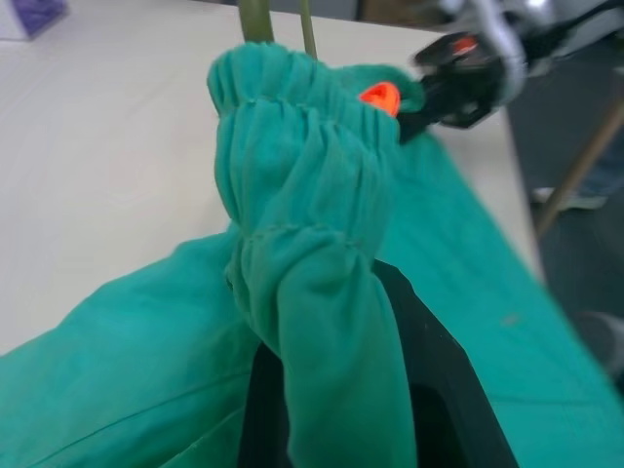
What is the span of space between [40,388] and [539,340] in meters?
0.256

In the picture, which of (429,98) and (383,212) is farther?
(429,98)

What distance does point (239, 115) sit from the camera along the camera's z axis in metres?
0.072

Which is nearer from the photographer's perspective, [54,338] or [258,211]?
[258,211]

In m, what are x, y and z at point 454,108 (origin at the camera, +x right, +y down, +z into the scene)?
(0.099, -0.090, 0.269)

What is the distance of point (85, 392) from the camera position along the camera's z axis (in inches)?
6.99

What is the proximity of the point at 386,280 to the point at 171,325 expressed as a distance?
160 millimetres

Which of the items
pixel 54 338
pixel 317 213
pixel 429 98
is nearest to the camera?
pixel 317 213

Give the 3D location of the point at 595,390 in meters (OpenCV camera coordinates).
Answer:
(0.141, 0.078, 0.191)

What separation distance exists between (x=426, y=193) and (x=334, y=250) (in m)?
0.233

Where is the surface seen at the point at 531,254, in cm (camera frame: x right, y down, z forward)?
(15.7, 1.4, 27.5)

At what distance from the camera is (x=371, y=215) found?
0.237 feet

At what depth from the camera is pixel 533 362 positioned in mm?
198

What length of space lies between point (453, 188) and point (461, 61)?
9.0 centimetres

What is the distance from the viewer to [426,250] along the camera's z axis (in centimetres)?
25.3

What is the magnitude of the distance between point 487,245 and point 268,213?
23.7 centimetres

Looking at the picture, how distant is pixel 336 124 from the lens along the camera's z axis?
78 millimetres

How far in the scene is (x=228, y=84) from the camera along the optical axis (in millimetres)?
75

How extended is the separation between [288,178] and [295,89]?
21mm

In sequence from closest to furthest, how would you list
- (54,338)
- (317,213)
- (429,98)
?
(317,213) < (54,338) < (429,98)

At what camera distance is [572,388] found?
19.0cm

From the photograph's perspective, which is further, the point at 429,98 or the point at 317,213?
the point at 429,98

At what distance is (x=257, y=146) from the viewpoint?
6.9cm
